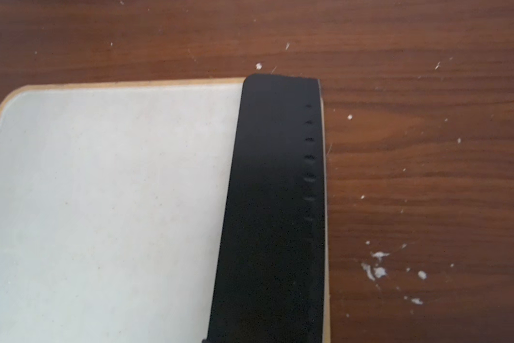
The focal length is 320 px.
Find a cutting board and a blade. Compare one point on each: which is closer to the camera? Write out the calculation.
Cutting board: pixel (79, 280), depth ≈ 22.3 cm
Blade: pixel (268, 294), depth ≈ 20.0 cm
Depths: 20.0 < 22.3
Closer to the camera: blade
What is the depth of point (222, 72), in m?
0.265
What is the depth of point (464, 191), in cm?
20.9
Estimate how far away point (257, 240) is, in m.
0.212
